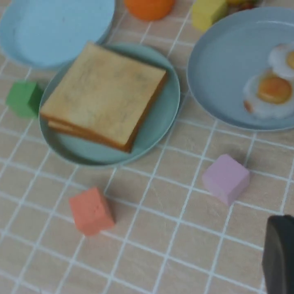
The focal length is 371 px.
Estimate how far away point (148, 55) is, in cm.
50.4
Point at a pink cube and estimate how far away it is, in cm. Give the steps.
Location: (226, 178)
Edges: (211, 195), (239, 163)
Size in the image = √((239 − 211)² + (195 − 163)²) = 43 px
Actual size ≈ 4.6 cm
Depth = focal length × actual size / size in the image = 371 × 4.6 / 43 = 39.7 cm
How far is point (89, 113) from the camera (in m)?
0.44
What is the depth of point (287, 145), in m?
0.42
